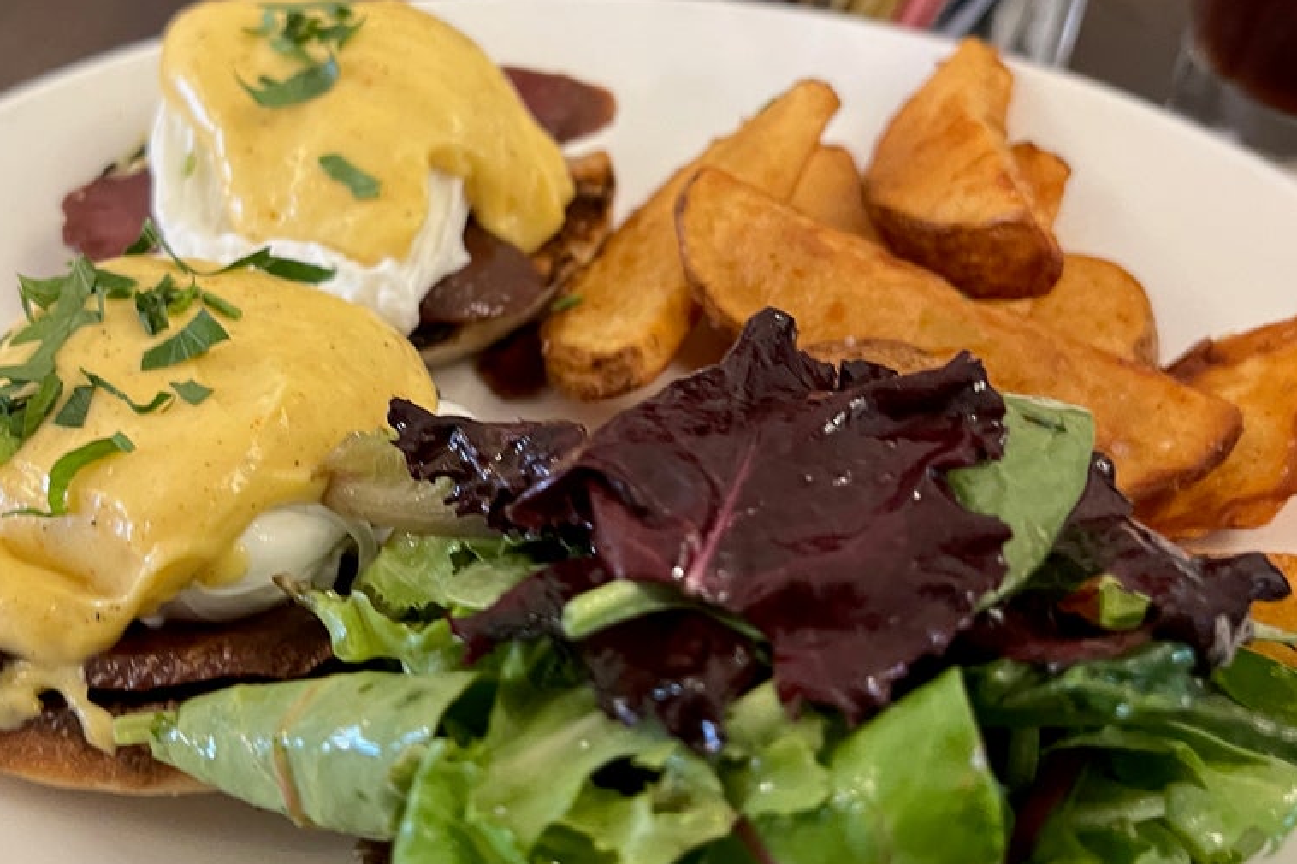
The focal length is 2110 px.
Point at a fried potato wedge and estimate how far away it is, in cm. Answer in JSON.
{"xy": [936, 322], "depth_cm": 32.7}
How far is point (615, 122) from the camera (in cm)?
41.7
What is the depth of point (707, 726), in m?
0.24
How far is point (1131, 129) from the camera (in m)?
0.39
